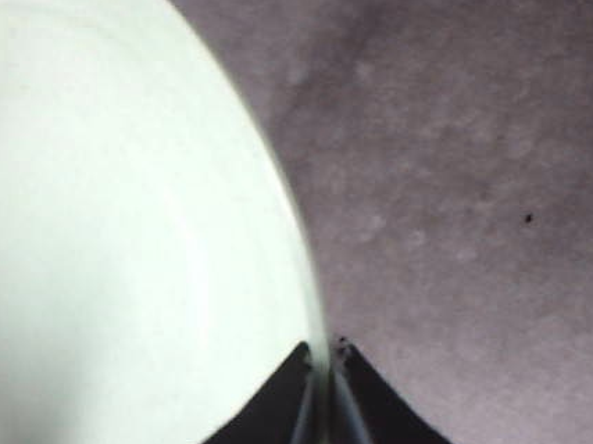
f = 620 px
1. Camera distance of the spot at column 279, row 182 (millimeters)?
123
2. Give me the direct distance from the spot at column 232, row 229 to the spot at column 343, row 279. (in millimeters)
190
3. Is the spot at column 443, row 361 nearer than 650 millimeters to the camera or not?
yes
4. Judging by depth only, is the spot at column 389, row 441 nearer to the viewer than the spot at column 524, row 375?
yes
5. Give me the difference in range between the spot at column 343, row 279 and the spot at column 232, row 229, the first being farther. (in millimeters)
183
6. what depth is the spot at column 586, row 267 at
(in millimeters)
285
